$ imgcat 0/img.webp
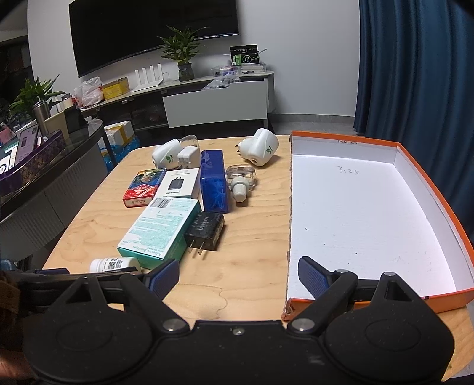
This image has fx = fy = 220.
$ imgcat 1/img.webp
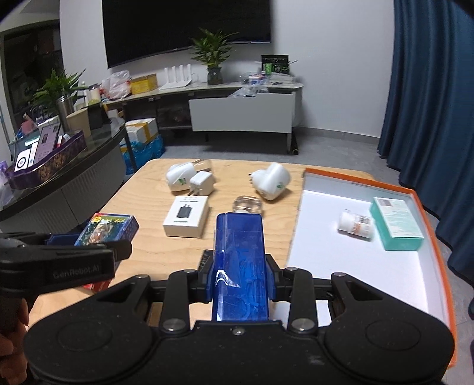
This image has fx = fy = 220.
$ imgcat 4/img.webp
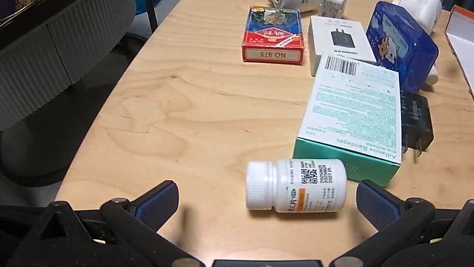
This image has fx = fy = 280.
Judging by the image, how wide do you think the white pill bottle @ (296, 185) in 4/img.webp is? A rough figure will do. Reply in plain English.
About 3 cm.
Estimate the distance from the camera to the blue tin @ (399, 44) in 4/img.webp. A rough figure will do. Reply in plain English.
21 cm, roughly.
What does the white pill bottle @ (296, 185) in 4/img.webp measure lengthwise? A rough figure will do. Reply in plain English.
It's about 5 cm long.
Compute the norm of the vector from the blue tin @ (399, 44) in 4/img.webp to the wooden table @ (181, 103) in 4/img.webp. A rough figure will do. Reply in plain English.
roughly 18 cm
